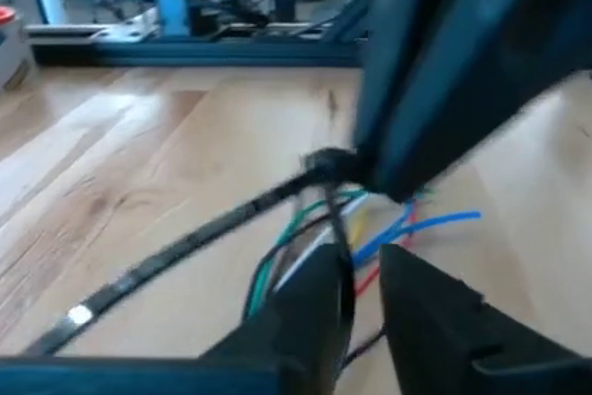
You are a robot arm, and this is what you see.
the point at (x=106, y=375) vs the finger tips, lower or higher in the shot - lower
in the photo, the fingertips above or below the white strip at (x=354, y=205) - below
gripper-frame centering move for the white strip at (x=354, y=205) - right by 1 centimeter / down by 3 centimeters
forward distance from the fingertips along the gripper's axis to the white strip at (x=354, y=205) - 10 centimeters
